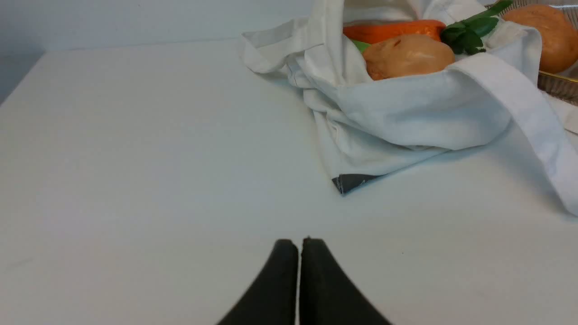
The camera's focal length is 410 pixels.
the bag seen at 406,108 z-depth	305 millimeters
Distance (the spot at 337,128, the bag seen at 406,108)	66 millimeters
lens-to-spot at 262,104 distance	417 millimeters
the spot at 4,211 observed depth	312 millimeters
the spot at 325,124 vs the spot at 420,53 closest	the spot at 420,53
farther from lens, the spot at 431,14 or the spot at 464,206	the spot at 431,14
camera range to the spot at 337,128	351 millimeters
